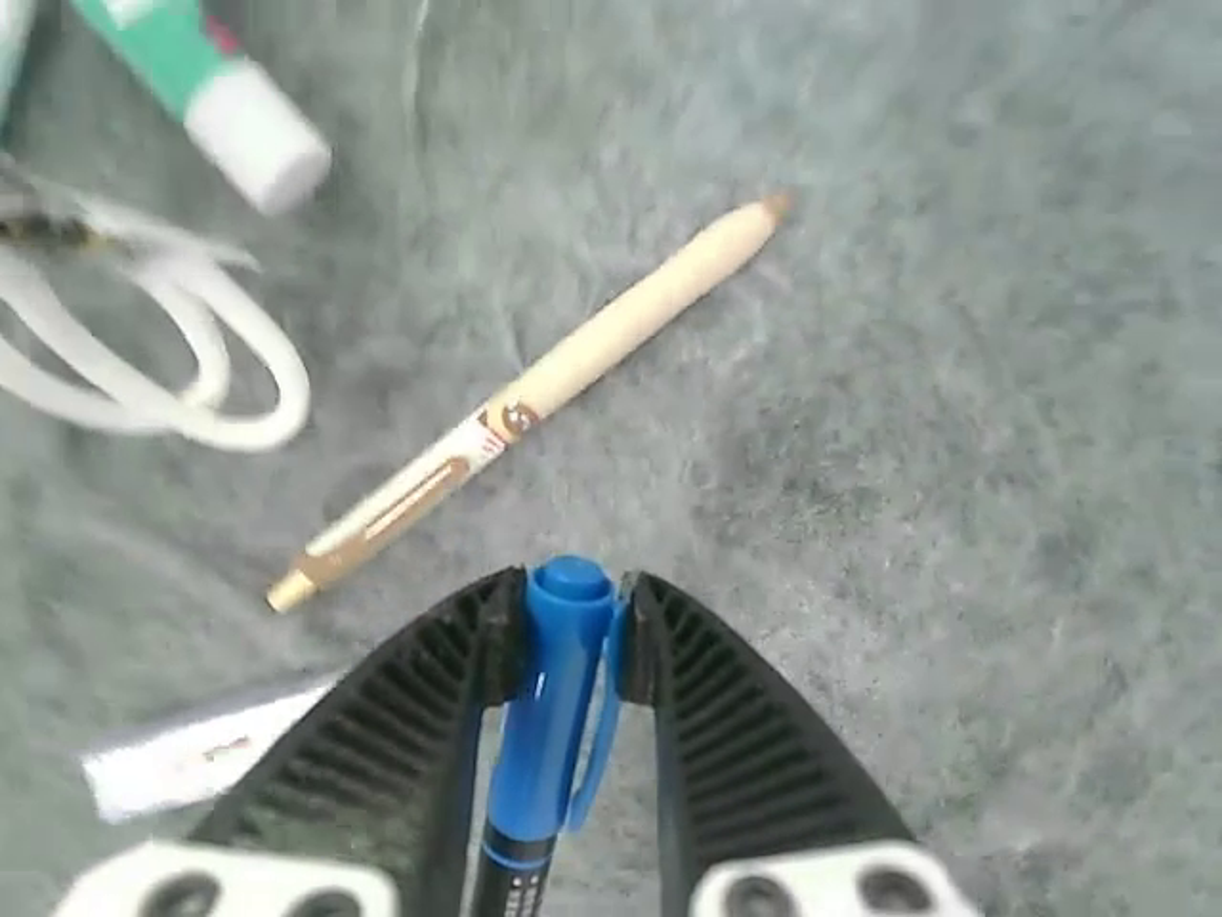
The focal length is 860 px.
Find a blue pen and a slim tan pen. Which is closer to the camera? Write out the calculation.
Blue pen: at (575, 610), depth ≈ 12.7 cm
Slim tan pen: at (728, 243), depth ≈ 20.2 cm
Compare the depths: 12.7 < 20.2
Answer: blue pen
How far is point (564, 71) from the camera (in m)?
0.202
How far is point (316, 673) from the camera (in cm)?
20.7
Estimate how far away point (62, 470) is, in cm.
20.5
